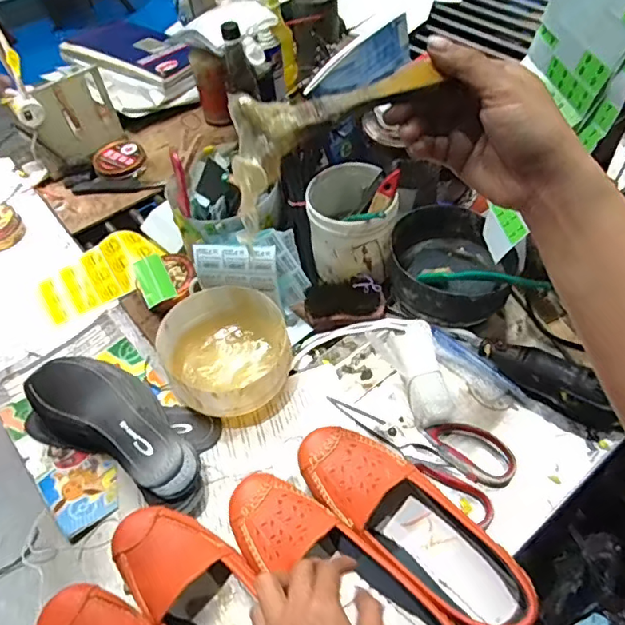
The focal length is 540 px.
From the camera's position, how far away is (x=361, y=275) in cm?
70.2

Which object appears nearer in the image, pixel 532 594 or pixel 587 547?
pixel 532 594

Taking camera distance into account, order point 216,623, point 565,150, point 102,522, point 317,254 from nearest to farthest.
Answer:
point 565,150 < point 216,623 < point 102,522 < point 317,254

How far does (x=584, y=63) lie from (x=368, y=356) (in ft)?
1.26

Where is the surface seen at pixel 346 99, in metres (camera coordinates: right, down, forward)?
(0.020, -0.123, 0.308)

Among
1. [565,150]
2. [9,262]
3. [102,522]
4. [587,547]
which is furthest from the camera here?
[587,547]

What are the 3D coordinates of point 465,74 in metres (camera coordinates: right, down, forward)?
(0.087, -0.135, 0.304)

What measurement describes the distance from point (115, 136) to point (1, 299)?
1.187ft

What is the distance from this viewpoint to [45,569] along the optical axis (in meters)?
0.55

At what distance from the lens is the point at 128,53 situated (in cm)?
103.3

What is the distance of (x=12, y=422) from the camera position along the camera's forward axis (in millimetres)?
652

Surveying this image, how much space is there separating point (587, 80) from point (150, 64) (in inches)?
33.57

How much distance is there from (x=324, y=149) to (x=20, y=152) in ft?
2.20

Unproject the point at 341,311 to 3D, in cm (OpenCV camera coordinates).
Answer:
(3.8, -0.2, 69.8)

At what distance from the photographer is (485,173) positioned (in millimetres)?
330

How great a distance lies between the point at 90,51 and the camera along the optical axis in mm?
1049

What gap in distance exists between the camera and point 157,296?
73.6 centimetres

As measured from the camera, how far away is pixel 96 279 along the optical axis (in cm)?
80.4

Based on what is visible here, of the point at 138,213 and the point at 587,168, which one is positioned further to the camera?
the point at 138,213

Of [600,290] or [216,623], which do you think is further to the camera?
[216,623]

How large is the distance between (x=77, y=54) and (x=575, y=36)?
96.9 centimetres

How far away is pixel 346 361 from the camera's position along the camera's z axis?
2.209 ft

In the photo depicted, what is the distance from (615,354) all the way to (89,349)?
0.62 meters
